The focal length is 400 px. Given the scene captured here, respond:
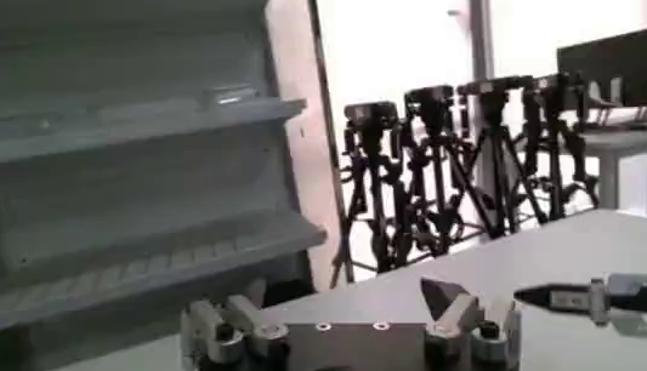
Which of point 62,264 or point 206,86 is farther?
point 206,86

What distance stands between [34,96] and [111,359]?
3.359ft

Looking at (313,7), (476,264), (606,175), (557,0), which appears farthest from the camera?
(557,0)

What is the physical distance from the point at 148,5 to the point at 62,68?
1.209ft

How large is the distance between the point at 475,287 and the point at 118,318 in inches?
45.55

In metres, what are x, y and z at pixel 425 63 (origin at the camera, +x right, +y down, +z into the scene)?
(0.477, -0.572, 1.882)

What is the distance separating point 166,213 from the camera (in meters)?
1.32

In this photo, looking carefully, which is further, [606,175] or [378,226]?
[606,175]

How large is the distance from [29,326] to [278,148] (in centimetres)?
94.5

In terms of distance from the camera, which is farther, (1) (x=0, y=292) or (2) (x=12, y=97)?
(2) (x=12, y=97)

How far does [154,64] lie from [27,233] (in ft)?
2.12

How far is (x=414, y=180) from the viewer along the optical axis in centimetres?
135.8

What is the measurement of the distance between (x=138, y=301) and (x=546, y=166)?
1711mm

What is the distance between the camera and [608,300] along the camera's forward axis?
26.9 cm

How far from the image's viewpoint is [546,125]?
161.6 cm

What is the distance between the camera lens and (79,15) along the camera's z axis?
1059 millimetres

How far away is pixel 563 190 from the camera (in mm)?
1579

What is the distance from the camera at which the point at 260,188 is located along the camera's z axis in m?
1.42

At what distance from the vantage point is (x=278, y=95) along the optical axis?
146.4cm

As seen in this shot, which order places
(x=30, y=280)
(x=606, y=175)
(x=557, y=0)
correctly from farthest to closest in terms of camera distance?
(x=557, y=0) → (x=606, y=175) → (x=30, y=280)

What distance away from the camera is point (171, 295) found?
4.327 feet

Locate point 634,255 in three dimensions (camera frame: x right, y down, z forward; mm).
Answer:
(461, 103, 591)

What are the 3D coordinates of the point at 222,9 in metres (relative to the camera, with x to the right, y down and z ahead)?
(-0.315, -0.551, 1.247)
